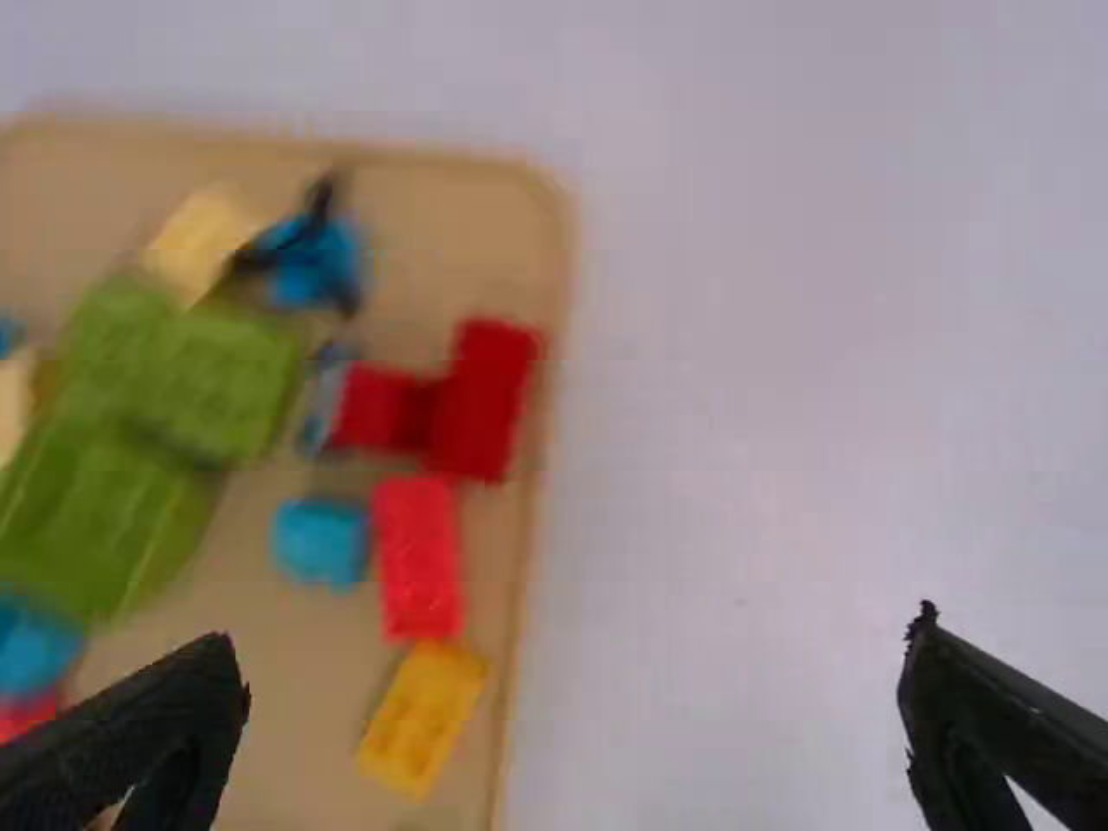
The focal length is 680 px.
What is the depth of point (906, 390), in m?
0.28
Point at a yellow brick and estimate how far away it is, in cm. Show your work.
Position in the image: (419, 719)
Edges: (385, 692), (459, 733)
Size in the image = √((459 − 385)² + (733 − 692)²) = 85 px
Physical size ≈ 3.3 cm
Distance from the camera = focal length × physical size ÷ size in the image = 680 × 3.3 ÷ 85 = 26.4 cm
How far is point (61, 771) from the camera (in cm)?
6.2
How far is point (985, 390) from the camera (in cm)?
27.8
